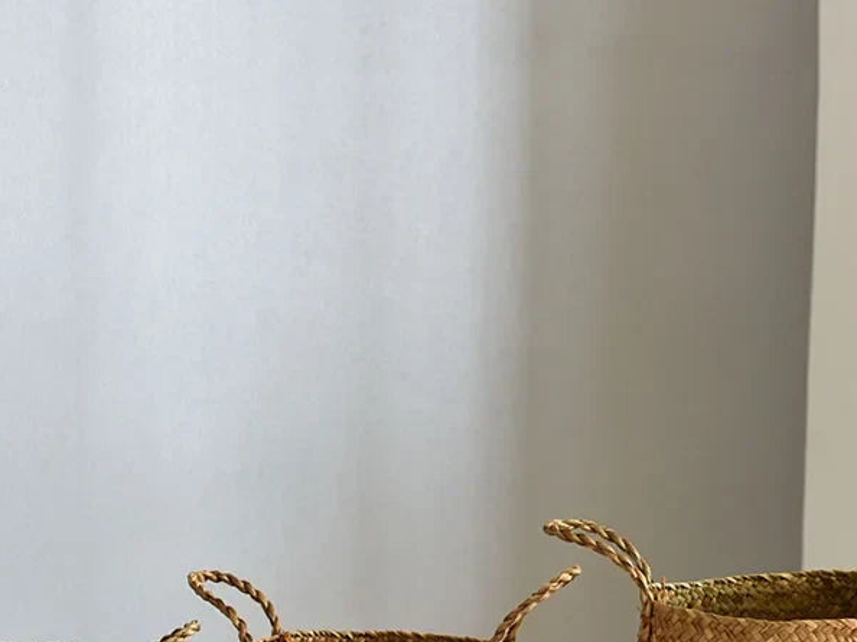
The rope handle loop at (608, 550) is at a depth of 201 centimetres.
